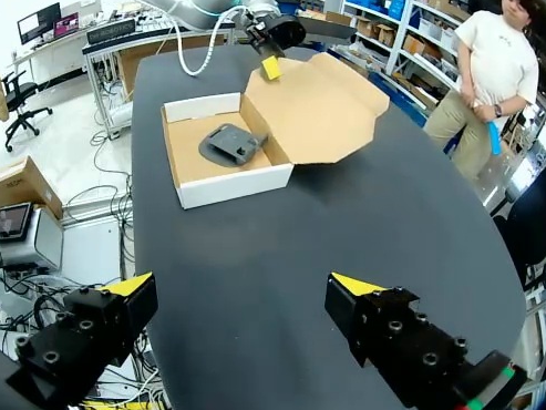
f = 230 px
- The tray seen at <219, 184> closer than 400 mm to the lens? True or false?
= True.
- Pixel <353, 187> closer than 200 mm to the lens? True or false?
= False.
- Pixel <89, 98> closer than 4000 mm to the lens? True or false?
= True.
- Pixel <381, 103> closer than 500 mm to the lens? True or false?
= True.
- Pixel <403, 140> closer than 900 mm to the lens? True or false?
= True.
- Pixel <227, 162> closer than 500 mm to the lens? True or false?
= True.
- how far away is pixel <113, 282> from the camera in this shot
Give it in mm. Digits only.
= 760
- What's the camera's distance to pixel <90, 193>? Give it in mm. Digits only.
= 1065
